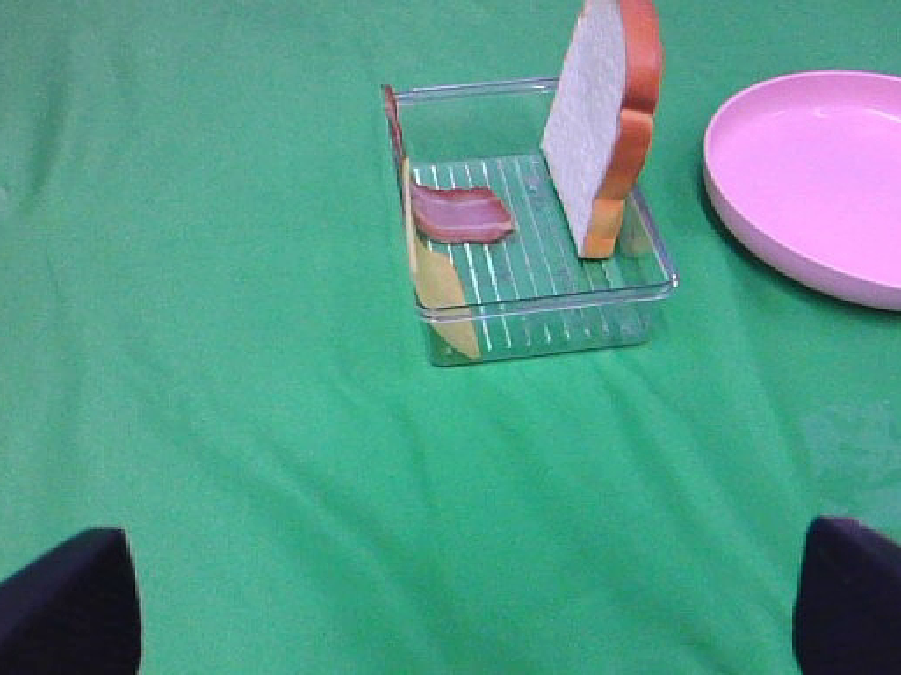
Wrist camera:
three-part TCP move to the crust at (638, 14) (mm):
91 to the right, then 77 up, then 362 forward
